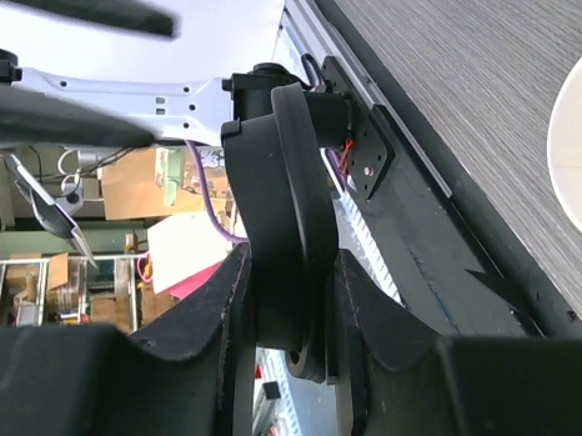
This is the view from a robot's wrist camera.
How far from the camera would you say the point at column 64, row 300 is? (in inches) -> 171.7
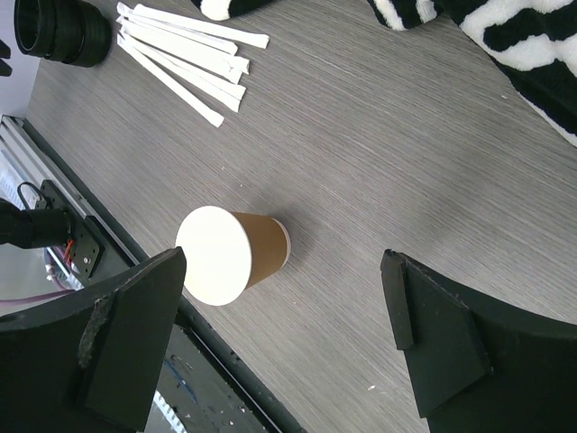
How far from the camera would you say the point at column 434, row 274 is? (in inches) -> 4.4
